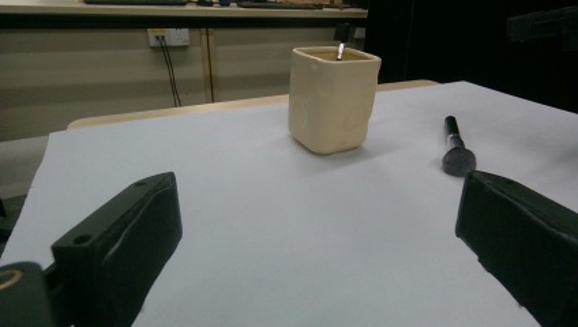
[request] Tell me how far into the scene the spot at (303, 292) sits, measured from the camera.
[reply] approx. 0.192 m
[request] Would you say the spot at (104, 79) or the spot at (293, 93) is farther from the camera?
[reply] the spot at (104, 79)
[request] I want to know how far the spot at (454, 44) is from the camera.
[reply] approx. 1.226 m
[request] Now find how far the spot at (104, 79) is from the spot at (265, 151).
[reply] approx. 1.229 m
